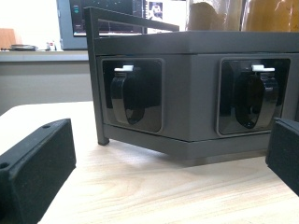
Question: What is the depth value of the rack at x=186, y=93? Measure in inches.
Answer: ~6.6in

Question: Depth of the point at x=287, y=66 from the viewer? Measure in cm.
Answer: ~18.3cm

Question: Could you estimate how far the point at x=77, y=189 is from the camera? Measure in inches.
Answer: ~6.6in

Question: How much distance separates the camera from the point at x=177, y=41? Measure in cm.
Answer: ~16.1cm

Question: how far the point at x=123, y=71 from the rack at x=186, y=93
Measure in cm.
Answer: ~5.8cm

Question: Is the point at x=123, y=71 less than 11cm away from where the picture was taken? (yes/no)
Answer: no

